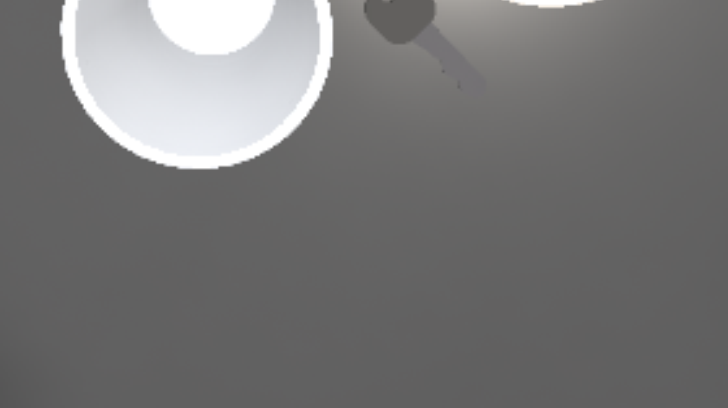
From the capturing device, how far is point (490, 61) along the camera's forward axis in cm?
36.5

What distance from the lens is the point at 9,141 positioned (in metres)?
0.358

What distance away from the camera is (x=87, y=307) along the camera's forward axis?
0.380m

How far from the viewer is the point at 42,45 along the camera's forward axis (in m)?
0.349

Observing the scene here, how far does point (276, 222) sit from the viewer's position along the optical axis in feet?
1.234

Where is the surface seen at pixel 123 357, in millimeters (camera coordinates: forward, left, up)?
(388, 87, -55)

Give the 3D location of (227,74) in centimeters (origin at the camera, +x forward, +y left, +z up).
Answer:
(33.2, 4.2, 4.0)

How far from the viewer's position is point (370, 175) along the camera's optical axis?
374 millimetres

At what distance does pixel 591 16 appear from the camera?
363mm

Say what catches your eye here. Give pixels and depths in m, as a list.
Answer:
- cup [196,35]: 0.349 m
- key [419,29]: 0.356 m

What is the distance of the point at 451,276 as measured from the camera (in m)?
0.388
